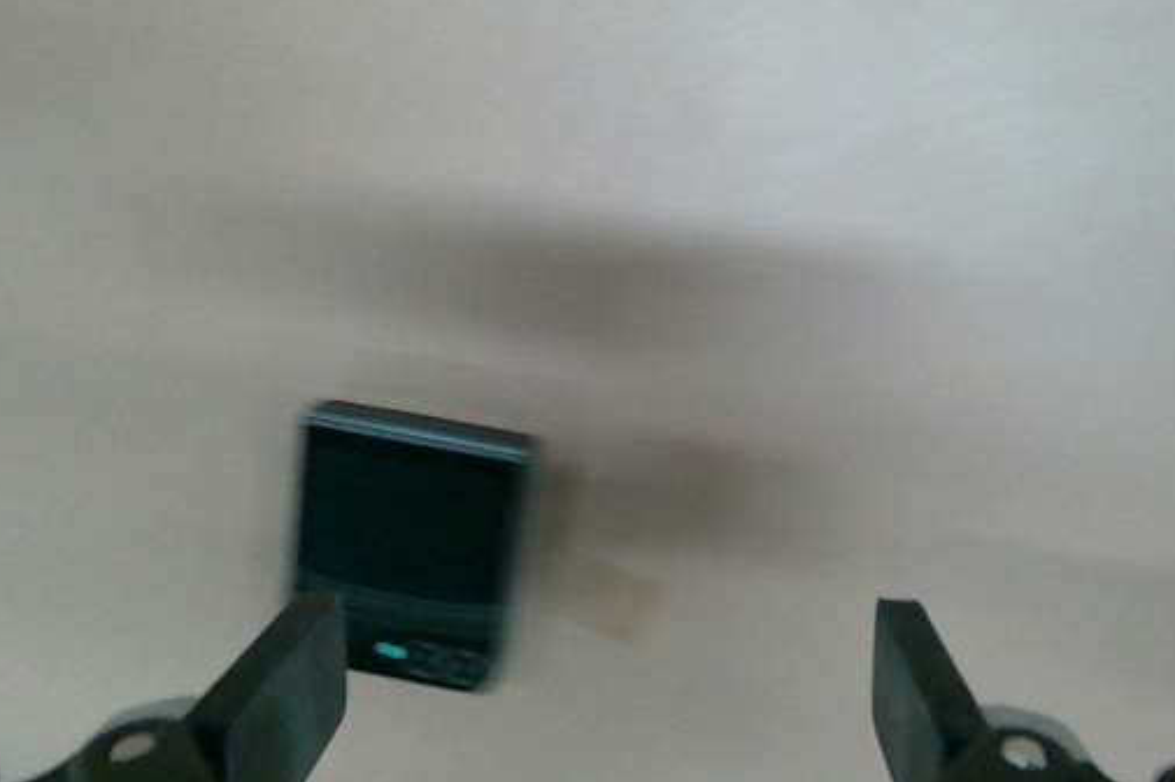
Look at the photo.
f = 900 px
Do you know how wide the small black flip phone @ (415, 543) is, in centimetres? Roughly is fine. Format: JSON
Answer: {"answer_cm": 7}
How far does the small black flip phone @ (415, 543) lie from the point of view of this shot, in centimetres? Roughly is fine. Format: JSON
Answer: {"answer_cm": 28}
